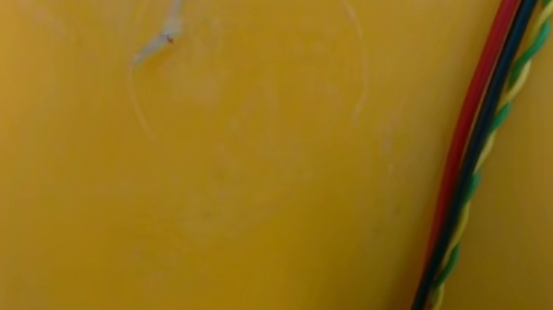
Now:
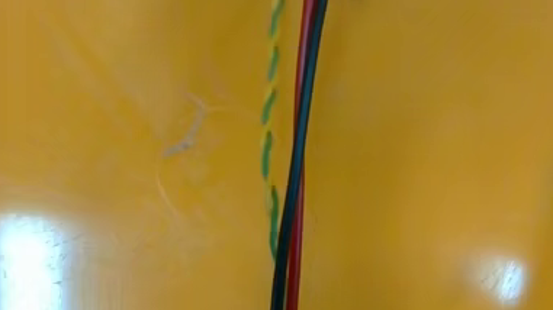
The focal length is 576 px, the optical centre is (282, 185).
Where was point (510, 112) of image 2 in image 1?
out of view
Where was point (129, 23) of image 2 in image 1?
out of view
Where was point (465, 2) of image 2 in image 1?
out of view
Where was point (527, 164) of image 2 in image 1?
out of view
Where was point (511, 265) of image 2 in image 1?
out of view
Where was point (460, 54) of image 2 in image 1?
out of view
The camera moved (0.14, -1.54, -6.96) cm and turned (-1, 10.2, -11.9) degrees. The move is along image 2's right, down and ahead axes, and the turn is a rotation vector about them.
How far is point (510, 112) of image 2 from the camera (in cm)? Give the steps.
Same point in image 1: out of view, so can't triangulate
Depth by eye ≈ 14.7 cm
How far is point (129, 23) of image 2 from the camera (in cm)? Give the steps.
Same point in image 1: out of view, so can't triangulate
Depth by eye ≈ 12.9 cm
